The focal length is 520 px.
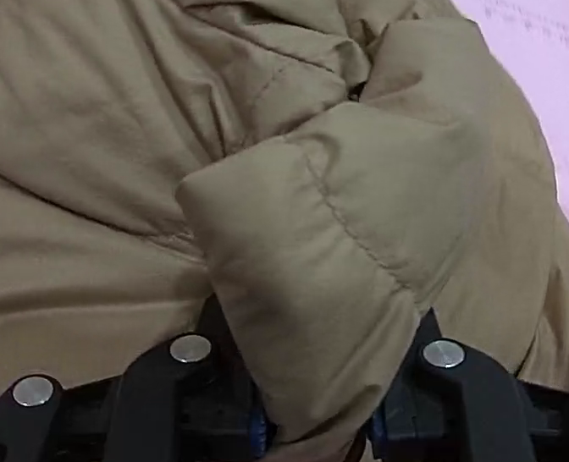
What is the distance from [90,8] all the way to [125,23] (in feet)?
0.040

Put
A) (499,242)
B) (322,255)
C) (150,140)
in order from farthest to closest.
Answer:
(499,242)
(150,140)
(322,255)

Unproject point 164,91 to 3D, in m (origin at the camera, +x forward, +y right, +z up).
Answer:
(0.122, -0.030, 0.033)

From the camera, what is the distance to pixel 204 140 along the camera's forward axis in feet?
0.401

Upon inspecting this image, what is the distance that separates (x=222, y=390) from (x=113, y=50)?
0.088 m

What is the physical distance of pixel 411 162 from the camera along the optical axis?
78 millimetres

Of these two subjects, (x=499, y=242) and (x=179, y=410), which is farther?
(x=499, y=242)

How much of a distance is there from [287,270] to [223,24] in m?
0.069

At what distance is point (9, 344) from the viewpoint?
0.122 meters

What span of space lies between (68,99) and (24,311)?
0.057 m

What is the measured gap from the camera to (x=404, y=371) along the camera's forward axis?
8.3 centimetres

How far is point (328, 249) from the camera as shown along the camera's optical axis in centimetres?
7.2

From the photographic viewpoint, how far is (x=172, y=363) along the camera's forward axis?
8.0cm

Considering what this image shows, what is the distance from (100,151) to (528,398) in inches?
4.30

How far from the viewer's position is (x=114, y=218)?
0.422 ft

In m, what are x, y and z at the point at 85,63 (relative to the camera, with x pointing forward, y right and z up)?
(0.123, -0.052, 0.041)

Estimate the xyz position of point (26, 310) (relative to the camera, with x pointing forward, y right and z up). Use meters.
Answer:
(0.125, -0.067, -0.024)

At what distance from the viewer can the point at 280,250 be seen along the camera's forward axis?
0.071 metres

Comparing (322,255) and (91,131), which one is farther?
(91,131)

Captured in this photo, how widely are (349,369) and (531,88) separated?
297mm

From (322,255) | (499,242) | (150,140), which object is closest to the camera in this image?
(322,255)

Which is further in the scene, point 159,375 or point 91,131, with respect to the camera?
point 91,131

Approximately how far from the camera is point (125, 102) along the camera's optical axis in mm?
122
